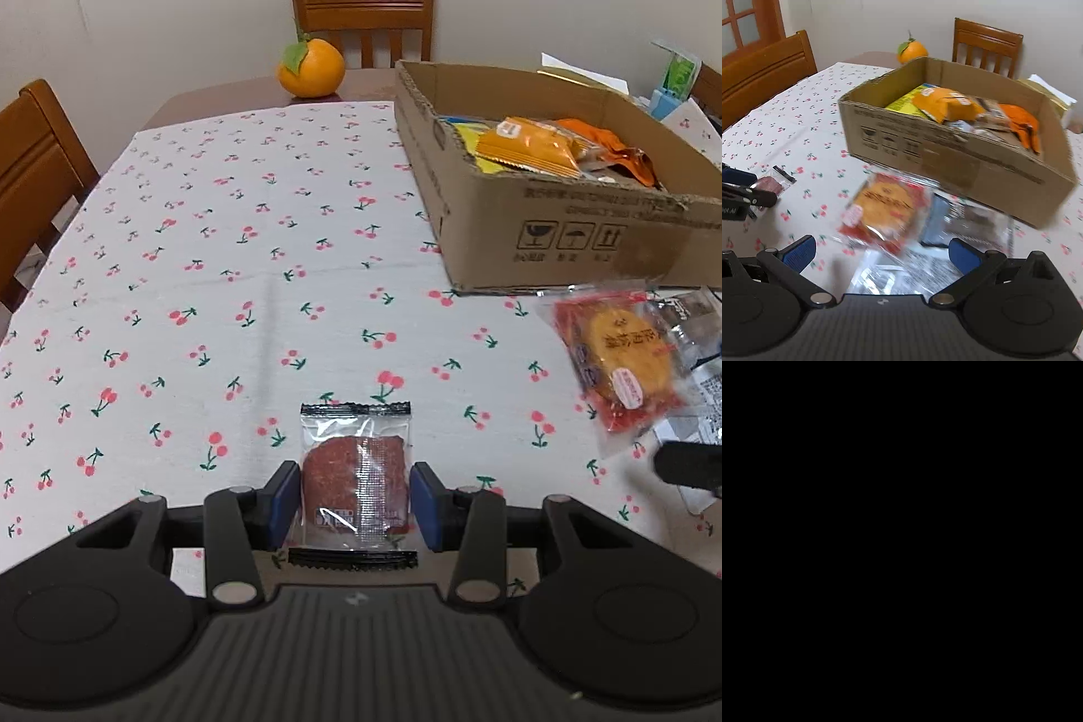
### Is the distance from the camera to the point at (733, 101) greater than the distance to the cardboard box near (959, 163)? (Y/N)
Y.

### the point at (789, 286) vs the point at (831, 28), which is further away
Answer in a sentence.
That's the point at (831, 28).

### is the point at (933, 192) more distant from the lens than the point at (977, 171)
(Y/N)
Y.

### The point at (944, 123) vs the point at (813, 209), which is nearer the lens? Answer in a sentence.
The point at (813, 209) is closer to the camera.

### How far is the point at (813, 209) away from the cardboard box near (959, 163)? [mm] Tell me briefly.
Around 153 millimeters, point to point.

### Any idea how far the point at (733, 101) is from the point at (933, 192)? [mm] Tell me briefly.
~515 millimeters

